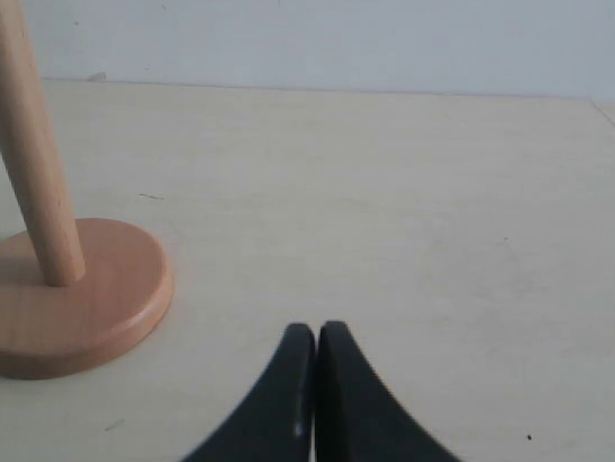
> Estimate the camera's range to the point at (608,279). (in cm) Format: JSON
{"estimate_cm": 39.9}
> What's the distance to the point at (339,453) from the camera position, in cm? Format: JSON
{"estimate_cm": 7.5}
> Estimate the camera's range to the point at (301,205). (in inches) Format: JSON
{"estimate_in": 18.3}
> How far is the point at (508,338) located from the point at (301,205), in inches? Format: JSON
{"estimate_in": 7.7}
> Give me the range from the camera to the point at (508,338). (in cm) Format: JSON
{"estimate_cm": 35.1}
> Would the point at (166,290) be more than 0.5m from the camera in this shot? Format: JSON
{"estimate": false}
